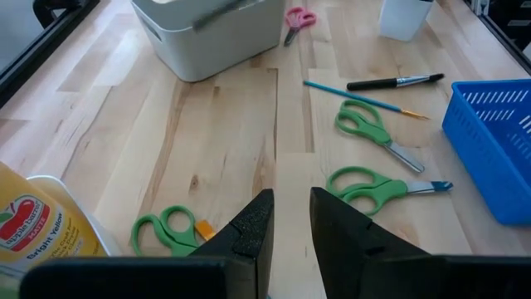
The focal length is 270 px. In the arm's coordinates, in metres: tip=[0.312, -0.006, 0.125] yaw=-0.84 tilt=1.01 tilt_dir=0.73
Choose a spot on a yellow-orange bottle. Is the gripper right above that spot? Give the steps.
Yellow-orange bottle: pixel (46, 232)
Going straight down, the gripper lands at: (281, 280)
Gap right in the picture: about -0.146 m
Gap up in the picture: about 0.009 m
Picture right, in the arm's axes = (cos(yaw), sin(yaw)) = (cos(-0.84), sin(-0.84)) = (0.667, -0.745)
Picture up, in the arm's axes = (-sin(yaw), cos(yaw)) = (0.745, 0.667)
Move = gap right * picture right + gap up * picture up = -0.146 * (0.667, -0.745) + 0.009 * (0.745, 0.667) = (-0.091, 0.115) m
Goal = tip + move = (0.312, -0.006) + (-0.091, 0.115) = (0.221, 0.109) m
Length of the move = sqrt((-0.091)^2 + 0.115^2) = 0.147 m
Lined up (within 0.02 m)? 0.147 >= 0.02, so no
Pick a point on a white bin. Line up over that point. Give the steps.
White bin: pixel (197, 53)
Going straight down, the gripper lands at: (281, 280)
Gap right in the picture: about -0.099 m
Gap up in the picture: about 0.255 m
Picture right, in the arm's axes = (cos(yaw), sin(yaw)) = (cos(-0.84), sin(-0.84)) = (0.667, -0.745)
Picture up, in the arm's axes = (-sin(yaw), cos(yaw)) = (0.745, 0.667)
Move = gap right * picture right + gap up * picture up = -0.099 * (0.667, -0.745) + 0.255 * (0.745, 0.667) = (0.124, 0.244) m
Goal = tip + move = (0.312, -0.006) + (0.124, 0.244) = (0.436, 0.238) m
Length of the move = sqrt(0.124^2 + 0.244^2) = 0.274 m
Lined up already (within 0.02 m)? 0.274 >= 0.02, so no
